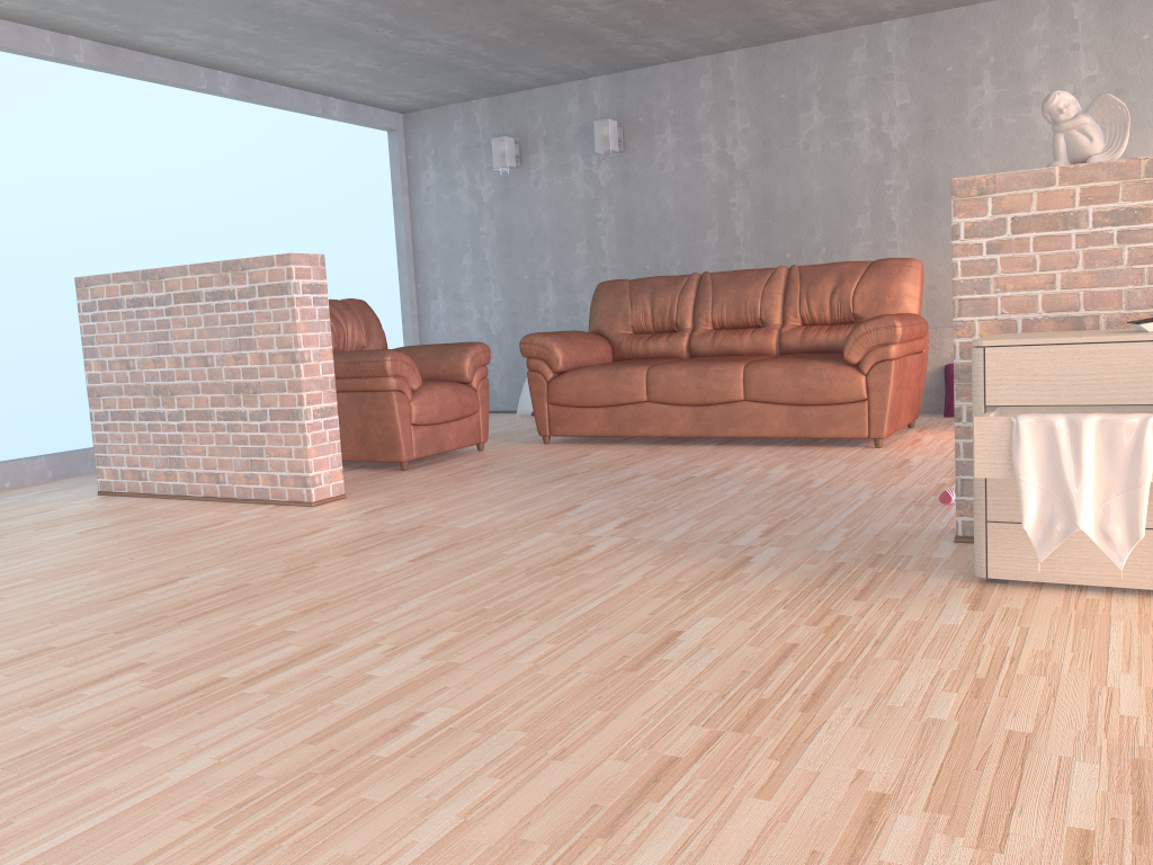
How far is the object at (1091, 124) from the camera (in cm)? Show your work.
Edge pixels: (1043, 115), (1129, 115)
Physical size ≈ 23.9 cm
Size in the image = 1129 - 1043 = 86 px
Focal length ≈ 1000 px
Depth = focal length * physical size / size in the image = 1000 * 23.9 / 86 = 277.9 cm
